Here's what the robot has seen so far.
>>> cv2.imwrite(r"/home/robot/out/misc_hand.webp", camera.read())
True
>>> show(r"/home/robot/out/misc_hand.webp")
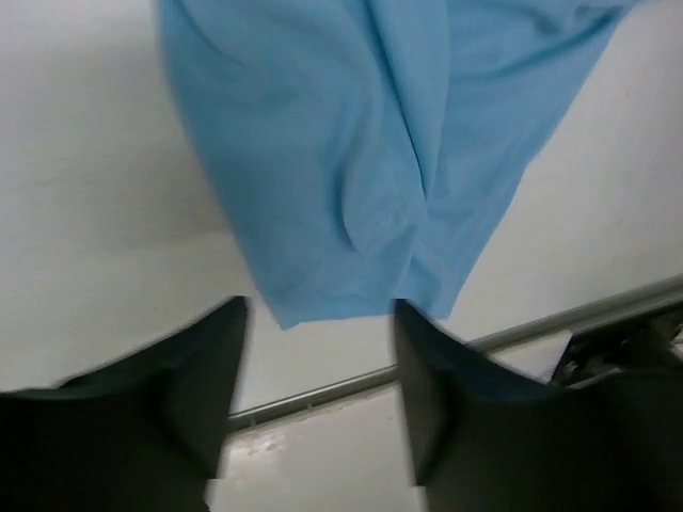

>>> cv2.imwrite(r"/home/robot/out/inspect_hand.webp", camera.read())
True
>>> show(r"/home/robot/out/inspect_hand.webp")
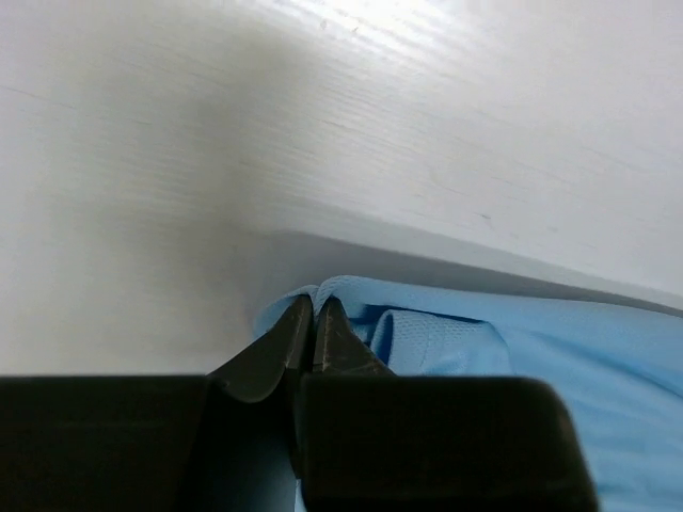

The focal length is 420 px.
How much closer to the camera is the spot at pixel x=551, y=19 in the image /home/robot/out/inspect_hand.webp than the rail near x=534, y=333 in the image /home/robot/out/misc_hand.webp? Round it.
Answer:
27 cm.
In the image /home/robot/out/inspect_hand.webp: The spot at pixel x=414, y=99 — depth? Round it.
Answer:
17 cm.
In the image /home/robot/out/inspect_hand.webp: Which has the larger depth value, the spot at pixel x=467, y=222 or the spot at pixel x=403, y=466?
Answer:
The spot at pixel x=467, y=222.
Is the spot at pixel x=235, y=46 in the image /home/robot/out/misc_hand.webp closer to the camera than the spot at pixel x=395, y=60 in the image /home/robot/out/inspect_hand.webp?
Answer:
No.
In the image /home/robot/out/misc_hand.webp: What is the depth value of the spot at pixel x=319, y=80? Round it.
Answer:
21 cm.
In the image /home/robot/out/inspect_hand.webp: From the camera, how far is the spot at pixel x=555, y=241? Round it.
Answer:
21 cm.
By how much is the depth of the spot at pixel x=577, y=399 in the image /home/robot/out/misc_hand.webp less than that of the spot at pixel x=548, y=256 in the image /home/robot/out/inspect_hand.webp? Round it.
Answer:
17 cm.
